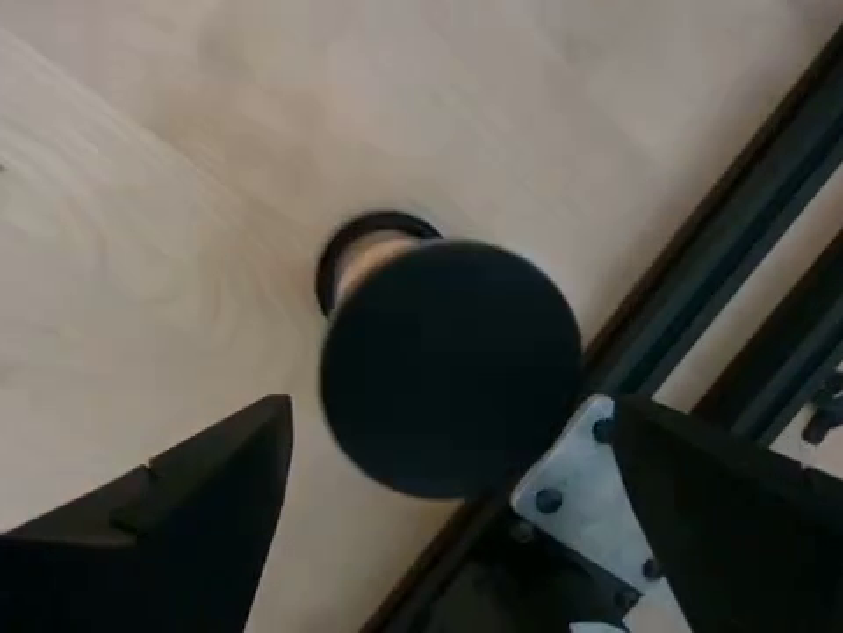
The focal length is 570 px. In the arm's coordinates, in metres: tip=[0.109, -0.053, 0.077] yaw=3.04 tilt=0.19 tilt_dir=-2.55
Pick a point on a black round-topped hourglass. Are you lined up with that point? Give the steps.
Black round-topped hourglass: pixel (450, 368)
Spot straight below the gripper: (450, 418)
Offset right in the picture: about -0.002 m
Offset up in the picture: about 0.013 m
Picture right, in the arm's axes = (cos(yaw), sin(yaw)) = (cos(3.04), sin(3.04)) = (-0.995, 0.101)
Picture up, in the arm's axes = (-sin(yaw), cos(yaw)) = (-0.101, -0.995)
Move = offset right * picture right + offset up * picture up = -0.002 * (-0.995, 0.101) + 0.013 * (-0.101, -0.995) = (0.001, -0.013) m
Goal = tip + move = (0.109, -0.053) + (0.001, -0.013) = (0.110, -0.066) m
Distance to move = sqrt(0.001^2 + (-0.013)^2) = 0.013 m
Lined up (within 0.02 m)? 0.013 < 0.02, so yes
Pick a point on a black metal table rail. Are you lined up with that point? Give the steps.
Black metal table rail: pixel (745, 231)
Spot straight below the gripper: (450, 418)
Offset right in the picture: about 0.116 m
Offset up in the picture: about 0.030 m
Picture right, in the arm's axes = (cos(yaw), sin(yaw)) = (cos(3.04), sin(3.04)) = (-0.995, 0.101)
Picture up, in the arm's axes = (-sin(yaw), cos(yaw)) = (-0.101, -0.995)
Move = offset right * picture right + offset up * picture up = 0.116 * (-0.995, 0.101) + 0.030 * (-0.101, -0.995) = (-0.118, -0.018) m
Goal = tip + move = (0.109, -0.053) + (-0.118, -0.018) = (-0.009, -0.071) m
Distance to move = sqrt((-0.118)^2 + (-0.018)^2) = 0.119 m
Lined up (within 0.02 m)? 0.119 >= 0.02, so no
